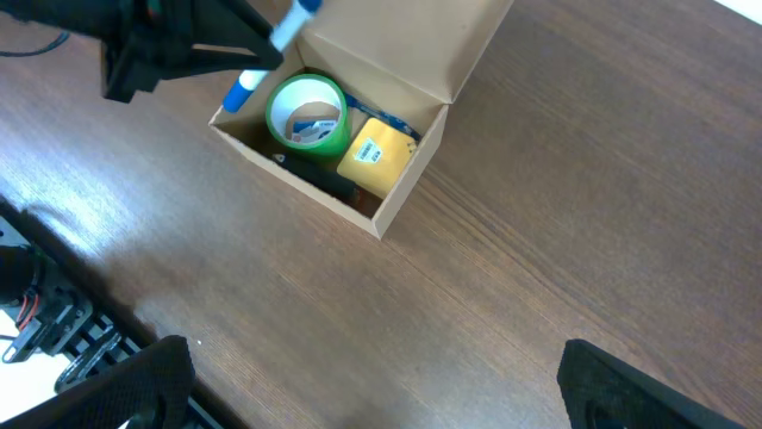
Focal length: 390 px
### Right or left: which way to slide the gripper toward the blue-capped marker?
left

### Forward distance along the gripper's pointing direction, fingertips to the blue-capped marker? Give it in metres. Just the number.
0.239

### Along the gripper's pointing direction, would the green tape roll lie beyond a 0.83m advance? Yes or no?
no

### Is the tool tip left of the green tape roll? Yes or no?
no

### In its own camera frame, must the tool tip rise or drop to point straight at the green tape roll?
up

